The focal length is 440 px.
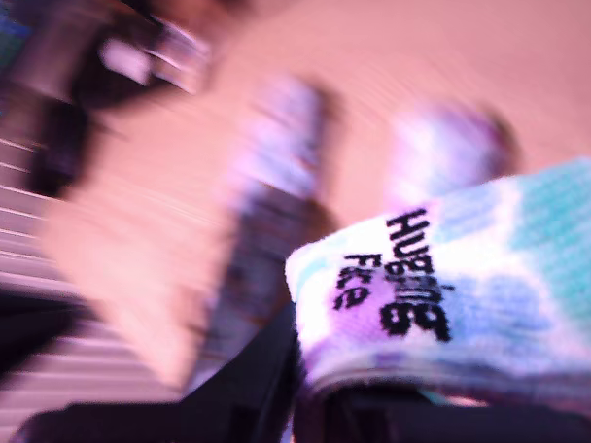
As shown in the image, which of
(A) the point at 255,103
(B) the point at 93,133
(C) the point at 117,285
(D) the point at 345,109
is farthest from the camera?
(B) the point at 93,133

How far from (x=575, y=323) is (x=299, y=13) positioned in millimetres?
452

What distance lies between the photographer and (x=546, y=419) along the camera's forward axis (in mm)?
55

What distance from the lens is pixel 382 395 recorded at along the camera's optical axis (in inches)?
3.11

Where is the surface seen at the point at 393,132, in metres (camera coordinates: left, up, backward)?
(-0.075, 0.069, -0.340)

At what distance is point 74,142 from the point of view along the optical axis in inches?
29.05

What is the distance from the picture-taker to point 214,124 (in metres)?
0.53

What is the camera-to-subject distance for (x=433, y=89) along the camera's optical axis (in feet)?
1.06

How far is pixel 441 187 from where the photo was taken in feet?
0.93

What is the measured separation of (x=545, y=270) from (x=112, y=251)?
0.63 metres

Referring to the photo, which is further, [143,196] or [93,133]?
[93,133]

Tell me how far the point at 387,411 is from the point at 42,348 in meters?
0.23

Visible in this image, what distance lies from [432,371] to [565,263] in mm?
33

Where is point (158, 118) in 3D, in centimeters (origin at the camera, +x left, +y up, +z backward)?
(19.6, 14.9, -63.6)

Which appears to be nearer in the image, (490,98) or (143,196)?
(490,98)

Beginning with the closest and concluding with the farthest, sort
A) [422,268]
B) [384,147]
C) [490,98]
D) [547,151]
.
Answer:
[422,268] → [547,151] → [490,98] → [384,147]

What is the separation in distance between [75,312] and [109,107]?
0.55 meters

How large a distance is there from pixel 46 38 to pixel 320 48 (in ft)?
1.35

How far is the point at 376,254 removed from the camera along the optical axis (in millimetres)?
101

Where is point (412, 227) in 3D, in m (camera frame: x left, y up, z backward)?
(-0.027, -0.001, -0.101)

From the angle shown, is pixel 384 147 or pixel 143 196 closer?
pixel 384 147

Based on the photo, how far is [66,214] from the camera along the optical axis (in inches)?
31.81

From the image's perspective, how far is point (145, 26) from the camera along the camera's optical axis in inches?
24.27
